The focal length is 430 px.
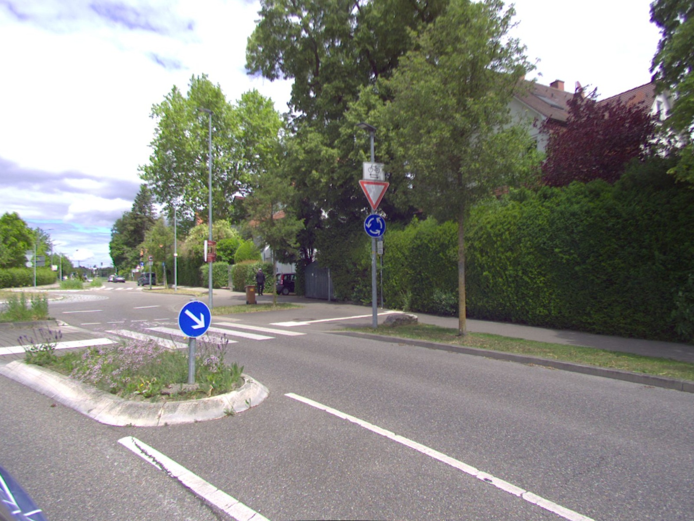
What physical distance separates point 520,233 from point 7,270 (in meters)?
62.1

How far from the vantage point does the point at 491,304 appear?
13.3 m

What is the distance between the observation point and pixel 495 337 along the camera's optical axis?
10320mm

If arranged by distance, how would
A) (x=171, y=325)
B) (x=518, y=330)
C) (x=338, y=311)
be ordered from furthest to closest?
1. (x=338, y=311)
2. (x=171, y=325)
3. (x=518, y=330)

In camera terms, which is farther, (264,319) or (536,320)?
(264,319)

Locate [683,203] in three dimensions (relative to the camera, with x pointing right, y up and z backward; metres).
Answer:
(7.12, 1.17, -9.26)

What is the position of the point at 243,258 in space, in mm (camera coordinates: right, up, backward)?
(-8245, 190, -34228)

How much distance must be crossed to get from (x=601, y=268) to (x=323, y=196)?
11.8 metres

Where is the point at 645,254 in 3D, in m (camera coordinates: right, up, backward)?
(6.71, 0.12, -9.82)

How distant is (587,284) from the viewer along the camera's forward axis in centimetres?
1092

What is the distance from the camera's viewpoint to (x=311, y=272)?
2437 cm

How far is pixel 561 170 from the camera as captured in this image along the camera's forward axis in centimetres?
1316

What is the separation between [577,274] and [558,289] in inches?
25.0

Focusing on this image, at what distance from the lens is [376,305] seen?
19088 mm

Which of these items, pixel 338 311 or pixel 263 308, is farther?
pixel 263 308

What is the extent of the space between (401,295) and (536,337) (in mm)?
7266

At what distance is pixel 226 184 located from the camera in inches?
1917

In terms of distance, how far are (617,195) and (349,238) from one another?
1206 centimetres

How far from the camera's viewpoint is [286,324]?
1292cm

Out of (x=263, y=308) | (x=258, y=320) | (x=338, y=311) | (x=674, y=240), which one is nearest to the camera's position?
(x=674, y=240)

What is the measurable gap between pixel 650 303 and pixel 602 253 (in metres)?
1.51

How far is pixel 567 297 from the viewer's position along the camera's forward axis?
1131 cm
